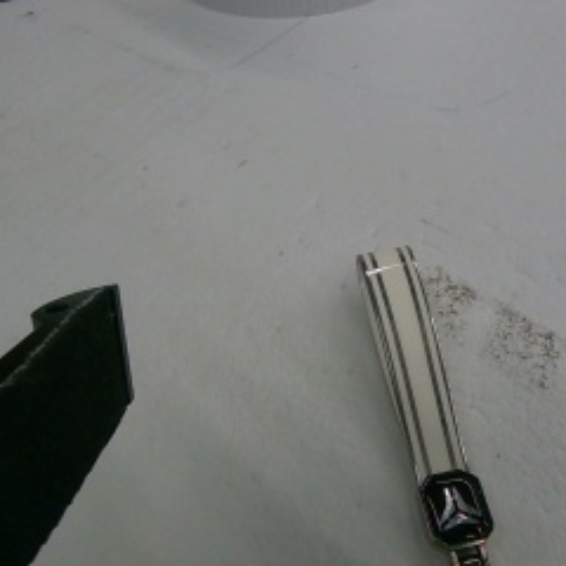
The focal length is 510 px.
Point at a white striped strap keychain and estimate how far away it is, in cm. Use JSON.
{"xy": [453, 501], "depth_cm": 12.7}
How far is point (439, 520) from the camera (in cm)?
12.5
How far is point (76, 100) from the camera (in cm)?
26.2
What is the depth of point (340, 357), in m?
0.164
